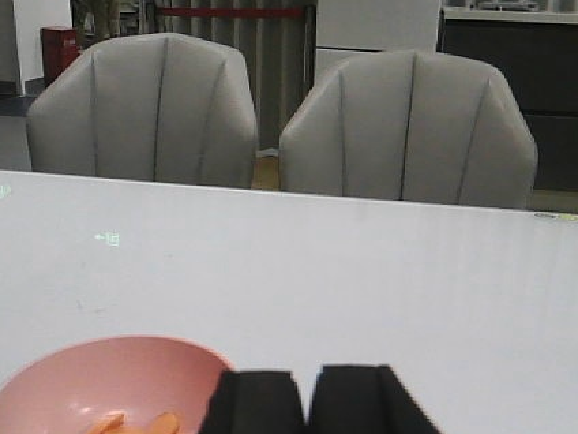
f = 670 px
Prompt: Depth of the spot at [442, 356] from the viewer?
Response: 21.0 inches

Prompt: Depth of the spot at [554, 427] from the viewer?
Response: 17.7 inches

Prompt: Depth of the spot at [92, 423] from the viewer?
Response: 16.0 inches

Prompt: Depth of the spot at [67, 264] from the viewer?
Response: 26.7 inches

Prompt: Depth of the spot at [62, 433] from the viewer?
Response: 15.5 inches

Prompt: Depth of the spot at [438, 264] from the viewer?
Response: 28.1 inches

